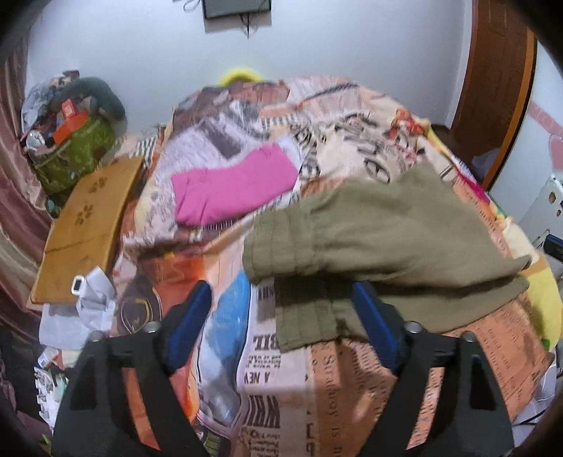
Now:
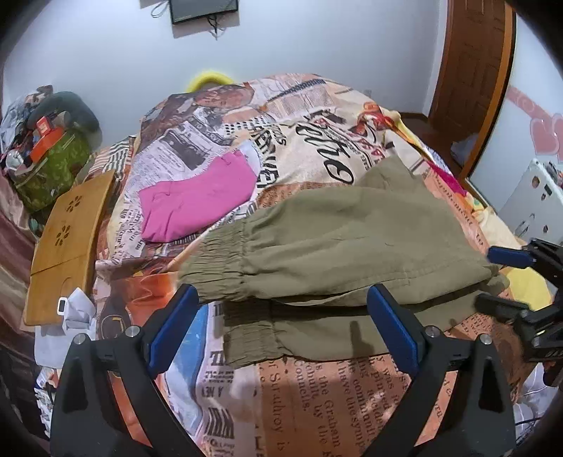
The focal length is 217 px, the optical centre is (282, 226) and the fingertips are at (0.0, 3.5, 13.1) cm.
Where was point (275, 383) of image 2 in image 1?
[328, 366]
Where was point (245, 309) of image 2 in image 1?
[299, 290]
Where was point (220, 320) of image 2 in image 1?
[265, 303]
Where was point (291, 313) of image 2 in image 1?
[348, 293]
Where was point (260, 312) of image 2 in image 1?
[316, 293]
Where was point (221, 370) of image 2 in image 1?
[266, 355]
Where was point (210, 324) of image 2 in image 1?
[253, 309]
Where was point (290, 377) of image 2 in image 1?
[344, 359]
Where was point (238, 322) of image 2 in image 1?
[292, 302]
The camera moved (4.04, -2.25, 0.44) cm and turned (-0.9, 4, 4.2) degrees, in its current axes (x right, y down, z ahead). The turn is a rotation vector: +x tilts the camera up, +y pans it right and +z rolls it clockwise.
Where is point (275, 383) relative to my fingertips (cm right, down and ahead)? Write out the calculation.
Match in image 1: (328, 366)
Lens distortion: too large to triangulate
Depth ~ 14.3 cm
Right of the camera ~ -0.6 cm
Down from the camera ~ 12.9 cm
Offset = (right, down, depth) - fingertips = (-0.6, 12.9, 14.3) - (0.0, 3.5, 13.1) = (-0.6, 9.4, 1.2) cm
Would the fingertips close on that exact spot? no
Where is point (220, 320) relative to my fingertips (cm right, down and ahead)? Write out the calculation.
Match in image 1: (265, 303)
Lens distortion: too large to triangulate
Depth ~ 22.1 cm
Right of the camera ~ -7.0 cm
Down from the camera ~ 10.6 cm
Offset = (right, down, depth) - fingertips = (-7.0, 10.6, 22.1) - (0.0, 3.5, 13.1) = (-7.0, 7.1, 9.0) cm
Would the fingertips close on that exact spot? no
